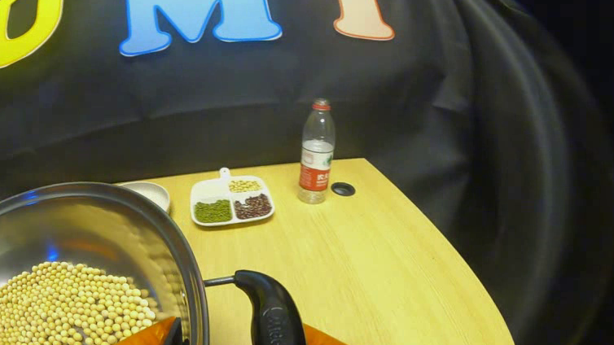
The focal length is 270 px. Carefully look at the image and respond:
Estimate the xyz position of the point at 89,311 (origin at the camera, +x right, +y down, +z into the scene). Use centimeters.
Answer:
(-13.9, 10.4, 10.4)

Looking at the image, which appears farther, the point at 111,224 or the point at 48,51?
the point at 48,51

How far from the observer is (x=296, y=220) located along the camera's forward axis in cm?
46.8

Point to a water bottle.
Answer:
(315, 153)

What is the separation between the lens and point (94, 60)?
1.181 ft

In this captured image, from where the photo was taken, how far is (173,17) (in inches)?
15.49

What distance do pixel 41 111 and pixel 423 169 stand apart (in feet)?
3.29

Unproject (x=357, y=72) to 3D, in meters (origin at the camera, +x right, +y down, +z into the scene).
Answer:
(0.140, -0.275, 0.588)

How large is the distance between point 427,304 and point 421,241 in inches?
6.01

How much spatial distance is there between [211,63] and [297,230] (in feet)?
1.35

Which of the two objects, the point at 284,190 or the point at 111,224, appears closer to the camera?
the point at 111,224

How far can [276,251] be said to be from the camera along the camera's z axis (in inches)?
15.38

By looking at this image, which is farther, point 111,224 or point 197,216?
point 197,216

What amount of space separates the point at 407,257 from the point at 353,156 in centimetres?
37.1

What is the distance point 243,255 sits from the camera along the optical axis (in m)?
0.37

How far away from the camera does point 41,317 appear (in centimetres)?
8.0

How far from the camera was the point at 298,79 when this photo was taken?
1.828ft

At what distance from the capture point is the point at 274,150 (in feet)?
2.06
